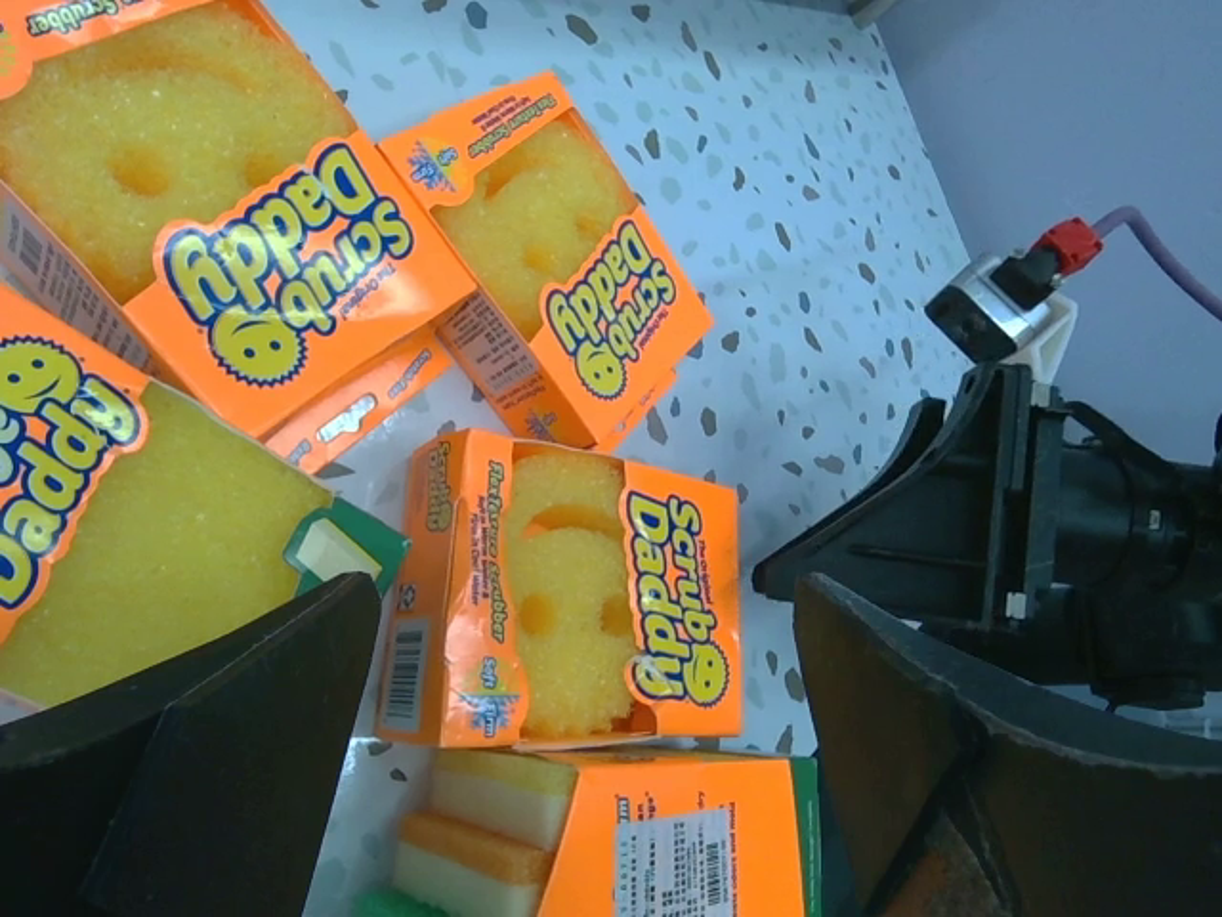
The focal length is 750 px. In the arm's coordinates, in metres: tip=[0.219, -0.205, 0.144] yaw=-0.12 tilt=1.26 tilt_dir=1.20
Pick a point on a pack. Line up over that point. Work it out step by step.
Pack: at (564, 612)
Where the gripper would land: (394, 629)
Error right in the picture ≈ 0.061 m
Error up in the picture ≈ 0.010 m
Picture right, in the arm's axes = (cos(yaw), sin(yaw)) = (cos(-0.12), sin(-0.12)) = (0.993, -0.120)
Picture up, in the arm's axes = (-sin(yaw), cos(yaw)) = (0.120, 0.993)
Move = error right * picture right + error up * picture up = 0.061 * (0.993, -0.120) + 0.010 * (0.120, 0.993) = (0.062, 0.003) m
Target = tip + move = (0.219, -0.205) + (0.062, 0.003) = (0.281, -0.202) m
Length of the move = sqrt(0.062^2 + 0.003^2) = 0.062 m
Lined up already (within 0.02 m)? 0.062 >= 0.02, so no
